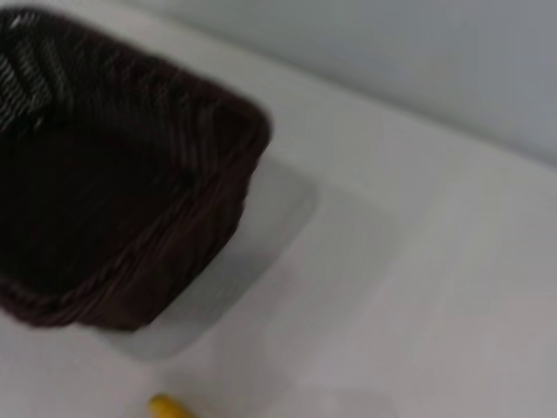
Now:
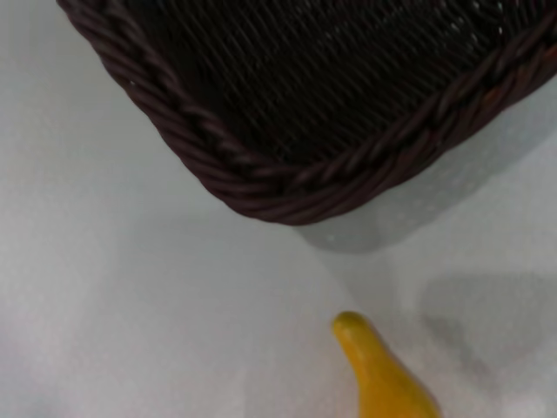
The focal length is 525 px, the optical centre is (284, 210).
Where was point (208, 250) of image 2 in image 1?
[74, 376]
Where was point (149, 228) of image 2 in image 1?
[30, 372]
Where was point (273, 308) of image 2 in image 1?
[125, 405]
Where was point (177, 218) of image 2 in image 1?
[50, 360]
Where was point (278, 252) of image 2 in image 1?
[126, 364]
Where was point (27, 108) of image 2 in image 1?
out of view
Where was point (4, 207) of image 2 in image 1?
out of view
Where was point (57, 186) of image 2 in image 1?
out of view
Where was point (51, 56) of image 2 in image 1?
out of view
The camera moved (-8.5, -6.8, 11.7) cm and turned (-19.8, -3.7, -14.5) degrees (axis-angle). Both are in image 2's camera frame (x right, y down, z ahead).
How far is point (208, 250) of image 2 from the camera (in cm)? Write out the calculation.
In image 1: (74, 376)
Lens distortion: small
Corrected for the turn = (74, 376) rotated by (19.8, 3.7, 14.5) degrees = (107, 140)
Disparity in y = 140 - 250 = -110 px
Pixels from centre = 140 - 210 = -70 px
Depth = (focal length * move down - pixels from centre * move ahead) / disparity = (525 * (-6.8) - (-70) * 11.7) / (-110) = (-3570 - (-819)) / (-110) = -2751 / (-110) = 25.0 cm
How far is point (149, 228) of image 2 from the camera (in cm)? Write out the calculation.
In image 1: (30, 372)
Lens distortion: small
Corrected for the turn = (30, 372) rotated by (19.8, 3.7, 14.5) degrees = (68, 125)
Disparity in y = 125 - 228 = -103 px
Pixels from centre = 125 - 210 = -85 px
Depth = (focal length * move down - pixels from centre * move ahead) / disparity = (525 * (-6.8) - (-85) * 11.7) / (-103) = (-3570 - (-994.5)) / (-103) = -2575.5 / (-103) = 25.0 cm
